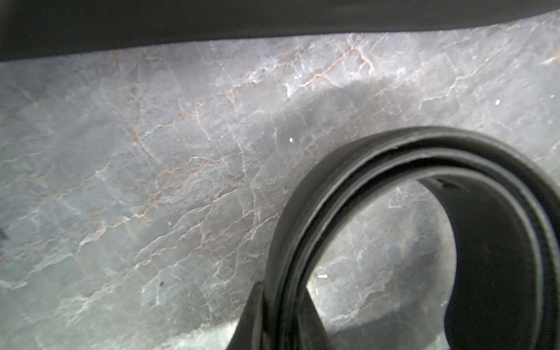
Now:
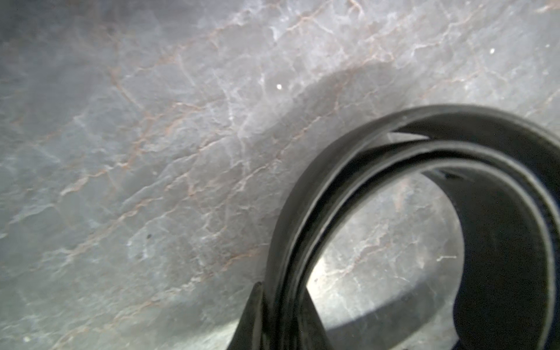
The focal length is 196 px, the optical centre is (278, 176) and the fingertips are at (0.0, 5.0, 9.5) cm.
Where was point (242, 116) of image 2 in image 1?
[255, 168]
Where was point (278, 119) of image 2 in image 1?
[289, 170]
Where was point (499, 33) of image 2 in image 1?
[504, 85]
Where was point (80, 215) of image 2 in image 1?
[97, 264]
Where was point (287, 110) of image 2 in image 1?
[298, 162]
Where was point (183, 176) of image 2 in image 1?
[196, 226]
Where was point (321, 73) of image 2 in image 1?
[332, 127]
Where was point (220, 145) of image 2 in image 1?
[233, 196]
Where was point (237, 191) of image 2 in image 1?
[247, 239]
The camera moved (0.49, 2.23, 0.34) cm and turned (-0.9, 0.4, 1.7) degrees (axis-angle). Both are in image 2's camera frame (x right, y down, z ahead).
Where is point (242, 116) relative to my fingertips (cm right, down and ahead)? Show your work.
Same point in image 1: (255, 168)
Lens distortion: small
Corrected for the turn = (255, 168) rotated by (0.9, -0.4, -1.7) degrees = (253, 166)
Disparity in y = 166 - 116 = 50 px
Pixels from centre = 166 - 176 = -10 px
Depth = (focal length · move down - pixels from centre · move ahead) / disparity = (196 · 2.23 - (-10) · 0.34) / 50 = (437.08 - (-3.4)) / 50 = 440.48 / 50 = 8.8 cm
Right of the camera ≈ -1.6 cm
Down from the camera ≈ -2.5 cm
From the fingertips = (right, down, depth) - fingertips = (-1.6, -2.5, 8.8) - (0.0, 5.0, 9.5) = (-1.6, -7.5, -0.7) cm
Between the fingers? no
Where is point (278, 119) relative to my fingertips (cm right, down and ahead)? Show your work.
Same point in image 1: (289, 170)
Lens distortion: small
Corrected for the turn = (289, 170) rotated by (0.9, -0.4, -1.7) degrees = (287, 167)
Disparity in y = 167 - 119 = 48 px
Pixels from centre = 167 - 176 = -9 px
Depth = (focal length · move down - pixels from centre · move ahead) / disparity = (196 · 2.23 - (-9) · 0.34) / 48 = (437.08 - (-3.06)) / 48 = 440.14 / 48 = 9.2 cm
Right of the camera ≈ 0.0 cm
Down from the camera ≈ -2.5 cm
From the fingertips = (right, down, depth) - fingertips = (0.0, -2.5, 9.2) - (0.0, 5.0, 9.5) = (0.0, -7.5, -0.3) cm
Between the fingers? no
